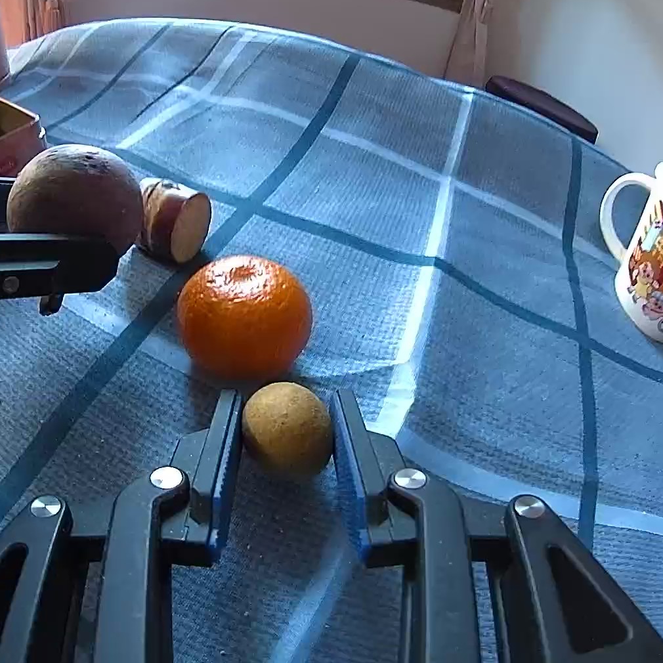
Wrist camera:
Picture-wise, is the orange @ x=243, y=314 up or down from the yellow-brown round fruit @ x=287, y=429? up
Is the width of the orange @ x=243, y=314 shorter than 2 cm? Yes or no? no
